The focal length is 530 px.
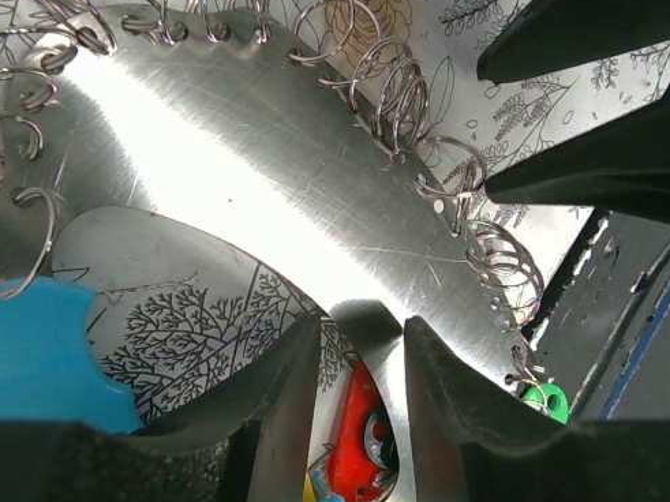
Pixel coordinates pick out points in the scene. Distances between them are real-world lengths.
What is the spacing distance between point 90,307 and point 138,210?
2.5 centimetres

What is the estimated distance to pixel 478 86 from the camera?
0.16m

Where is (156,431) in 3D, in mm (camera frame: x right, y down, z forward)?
(-24, 25, 74)

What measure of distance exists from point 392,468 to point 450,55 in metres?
0.13

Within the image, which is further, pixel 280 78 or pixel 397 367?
pixel 397 367

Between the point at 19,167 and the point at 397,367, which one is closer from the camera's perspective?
the point at 19,167

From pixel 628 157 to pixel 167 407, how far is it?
0.12 metres

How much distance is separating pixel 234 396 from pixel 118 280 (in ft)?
0.17

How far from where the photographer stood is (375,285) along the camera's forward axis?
0.495 ft

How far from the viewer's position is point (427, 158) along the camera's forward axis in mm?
160

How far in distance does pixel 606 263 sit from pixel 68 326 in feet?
0.62

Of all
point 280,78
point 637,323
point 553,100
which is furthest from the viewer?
point 637,323

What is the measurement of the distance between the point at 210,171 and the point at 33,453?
0.337ft

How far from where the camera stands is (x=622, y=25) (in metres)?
0.13

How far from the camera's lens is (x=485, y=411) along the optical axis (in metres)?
0.08

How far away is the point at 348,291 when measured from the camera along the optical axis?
0.15 m

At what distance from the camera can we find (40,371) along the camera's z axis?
114 millimetres

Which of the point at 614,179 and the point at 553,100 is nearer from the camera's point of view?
the point at 614,179

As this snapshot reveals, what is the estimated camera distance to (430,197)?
15.5 cm

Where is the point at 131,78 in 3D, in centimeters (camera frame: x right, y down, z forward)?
(-4.5, -3.9, 12.2)

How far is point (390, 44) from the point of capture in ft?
0.48

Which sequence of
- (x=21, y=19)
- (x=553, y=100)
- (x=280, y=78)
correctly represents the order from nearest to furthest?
(x=21, y=19)
(x=280, y=78)
(x=553, y=100)

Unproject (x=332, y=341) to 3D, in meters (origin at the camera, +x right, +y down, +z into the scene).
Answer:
(-0.001, 0.026, 0.155)
